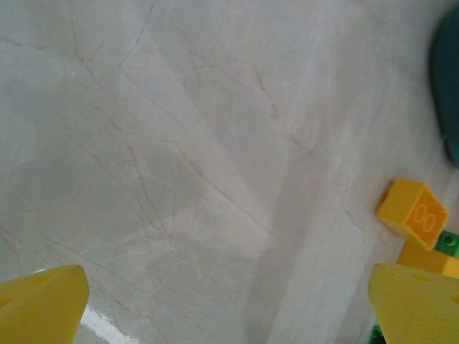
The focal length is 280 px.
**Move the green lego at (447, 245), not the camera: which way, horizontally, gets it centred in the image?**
left

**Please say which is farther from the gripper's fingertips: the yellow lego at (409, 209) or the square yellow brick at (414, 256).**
the square yellow brick

